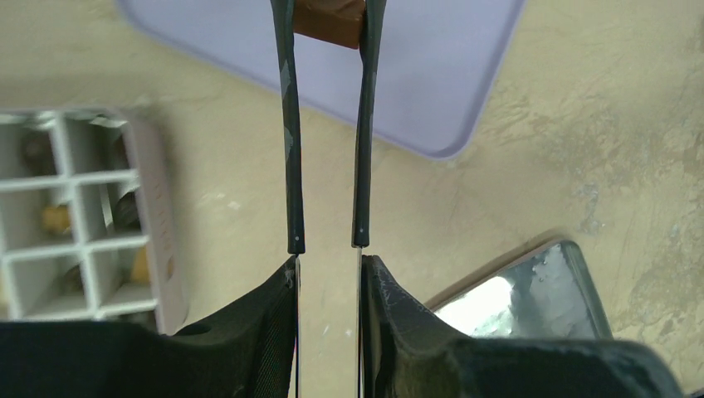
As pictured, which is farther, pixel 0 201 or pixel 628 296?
pixel 628 296

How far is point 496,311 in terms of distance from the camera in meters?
0.356

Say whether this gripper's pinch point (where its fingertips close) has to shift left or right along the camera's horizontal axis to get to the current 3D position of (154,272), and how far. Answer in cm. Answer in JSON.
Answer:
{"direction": "left", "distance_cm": 13.2}

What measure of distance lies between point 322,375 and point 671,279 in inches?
15.77

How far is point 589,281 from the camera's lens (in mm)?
363

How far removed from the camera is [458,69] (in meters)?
0.321

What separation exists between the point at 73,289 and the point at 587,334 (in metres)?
0.482

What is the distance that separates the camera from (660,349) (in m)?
0.408

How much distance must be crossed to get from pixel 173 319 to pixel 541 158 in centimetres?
35.7

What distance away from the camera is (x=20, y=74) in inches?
10.32

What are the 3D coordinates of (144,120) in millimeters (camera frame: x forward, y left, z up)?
(265, 160, 62)

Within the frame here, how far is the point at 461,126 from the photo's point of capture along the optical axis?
12.90 inches

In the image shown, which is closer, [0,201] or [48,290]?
[0,201]

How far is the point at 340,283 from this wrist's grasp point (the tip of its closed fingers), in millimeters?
187

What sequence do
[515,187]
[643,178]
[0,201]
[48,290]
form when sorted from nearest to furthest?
1. [0,201]
2. [48,290]
3. [515,187]
4. [643,178]

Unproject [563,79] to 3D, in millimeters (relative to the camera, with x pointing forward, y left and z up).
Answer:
(345, -201, 121)

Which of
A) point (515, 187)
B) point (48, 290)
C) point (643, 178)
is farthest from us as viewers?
point (643, 178)

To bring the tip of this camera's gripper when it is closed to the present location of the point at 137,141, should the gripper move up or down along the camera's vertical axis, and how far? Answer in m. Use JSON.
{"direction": "up", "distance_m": 0.066}

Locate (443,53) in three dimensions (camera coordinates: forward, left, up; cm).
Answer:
(31.7, -7.7, 13.3)

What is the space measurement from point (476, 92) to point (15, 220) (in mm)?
367

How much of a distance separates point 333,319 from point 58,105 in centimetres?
28.2

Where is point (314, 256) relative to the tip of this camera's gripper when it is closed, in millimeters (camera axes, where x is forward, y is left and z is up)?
(172, 31, -23)

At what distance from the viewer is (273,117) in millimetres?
299

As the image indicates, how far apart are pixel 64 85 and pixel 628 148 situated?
0.517 metres

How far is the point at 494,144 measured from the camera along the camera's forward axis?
340 mm

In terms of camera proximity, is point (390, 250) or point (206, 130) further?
point (390, 250)

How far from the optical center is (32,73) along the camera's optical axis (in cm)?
26.3
